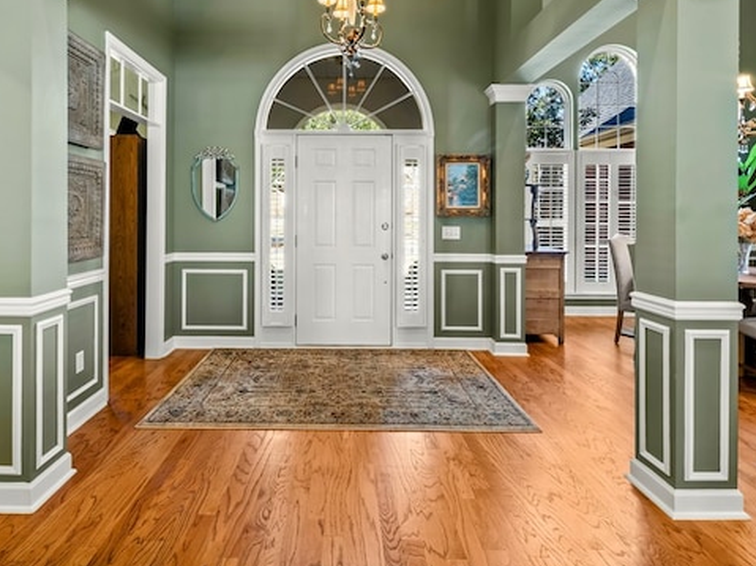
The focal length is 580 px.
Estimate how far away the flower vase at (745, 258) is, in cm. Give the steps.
Edges: (747, 242), (745, 274)
Actual span ~ 25.6 cm
Span in pixels = sqrt((747 - 745)**2 + (274 - 242)**2) = 32 px
Distance = focal length * actual span / span in pixels = 580 * 25.6 / 32 = 464.0 cm
